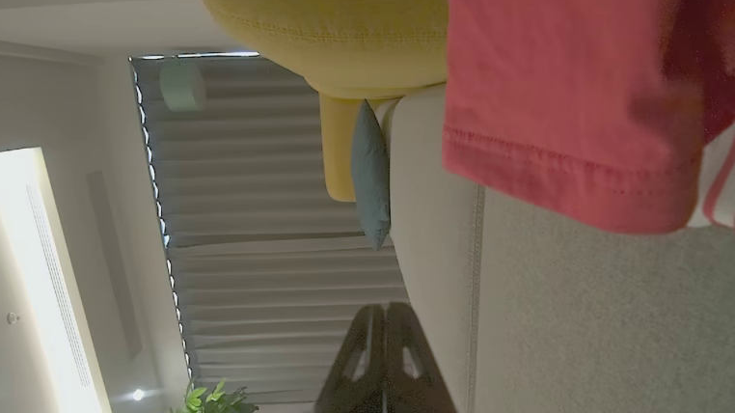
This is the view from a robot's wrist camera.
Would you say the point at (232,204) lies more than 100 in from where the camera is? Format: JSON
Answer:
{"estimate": true}
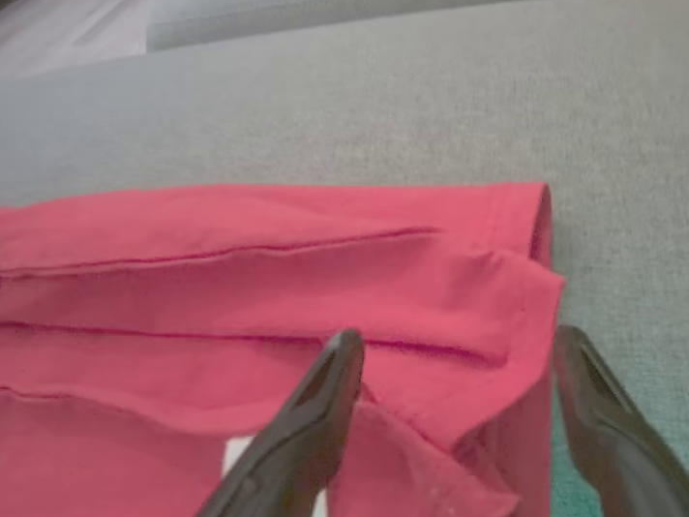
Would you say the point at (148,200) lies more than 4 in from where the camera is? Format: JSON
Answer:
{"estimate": true}
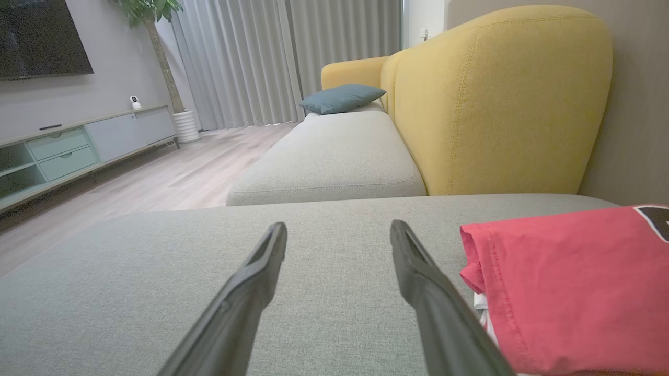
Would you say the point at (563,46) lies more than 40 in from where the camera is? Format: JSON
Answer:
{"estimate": false}
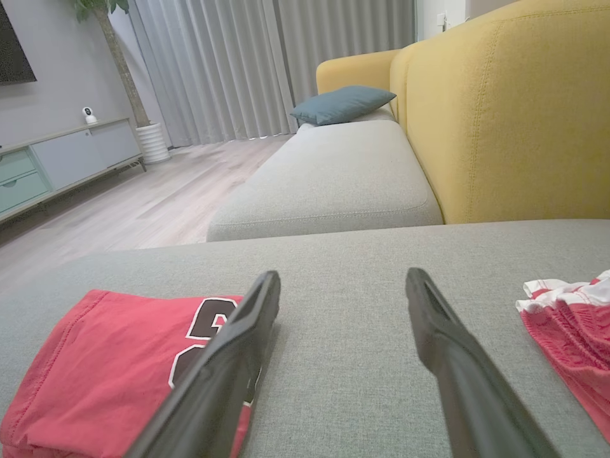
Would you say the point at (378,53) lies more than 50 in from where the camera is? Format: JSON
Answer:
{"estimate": true}
